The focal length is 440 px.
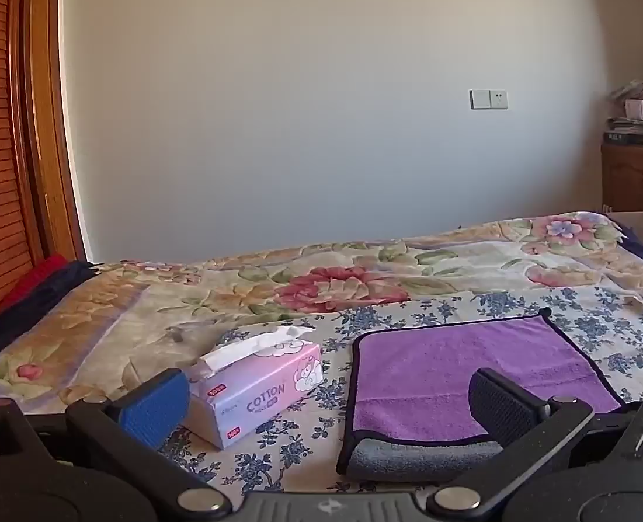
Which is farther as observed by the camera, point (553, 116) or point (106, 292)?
point (553, 116)

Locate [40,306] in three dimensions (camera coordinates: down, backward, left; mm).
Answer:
(88, -741, 566)

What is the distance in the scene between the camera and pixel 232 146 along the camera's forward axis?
5.816ft

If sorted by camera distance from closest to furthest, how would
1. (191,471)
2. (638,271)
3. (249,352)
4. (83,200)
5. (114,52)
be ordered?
1. (191,471)
2. (249,352)
3. (638,271)
4. (114,52)
5. (83,200)

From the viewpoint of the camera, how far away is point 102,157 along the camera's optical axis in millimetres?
1793

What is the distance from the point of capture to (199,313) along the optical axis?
82.5 cm

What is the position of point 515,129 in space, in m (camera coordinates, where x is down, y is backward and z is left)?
(-0.579, -1.712, -0.847)

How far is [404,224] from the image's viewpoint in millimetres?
1841

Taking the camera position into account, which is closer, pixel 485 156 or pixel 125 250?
pixel 485 156

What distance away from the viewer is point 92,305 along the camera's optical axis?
78.1 cm

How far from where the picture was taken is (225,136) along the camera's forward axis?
1.762 m

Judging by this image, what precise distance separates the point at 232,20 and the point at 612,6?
5.934 feet

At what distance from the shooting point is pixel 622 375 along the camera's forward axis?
400 mm

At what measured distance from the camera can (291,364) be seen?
0.447 meters

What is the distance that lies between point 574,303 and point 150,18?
192.0 centimetres

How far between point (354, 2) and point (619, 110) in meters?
1.298

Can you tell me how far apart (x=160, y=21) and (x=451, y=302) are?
5.676 feet

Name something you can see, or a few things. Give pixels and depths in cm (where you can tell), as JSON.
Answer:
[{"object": "soft pink tissue pack", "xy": [258, 393], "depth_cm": 41.2}, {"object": "white switch plate", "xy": [484, 101], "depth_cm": 168.8}, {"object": "bed", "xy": [54, 334], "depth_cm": 65.6}, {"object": "towel", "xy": [468, 369]}, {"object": "plain cream wall", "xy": [328, 101], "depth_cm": 171.5}]
